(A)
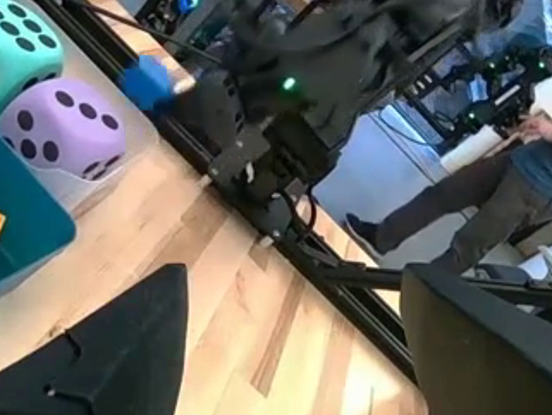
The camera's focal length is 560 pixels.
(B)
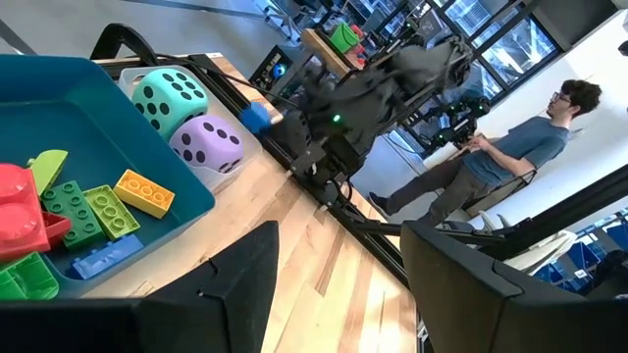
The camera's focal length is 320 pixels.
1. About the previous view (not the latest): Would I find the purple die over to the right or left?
Left
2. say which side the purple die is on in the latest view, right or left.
Left
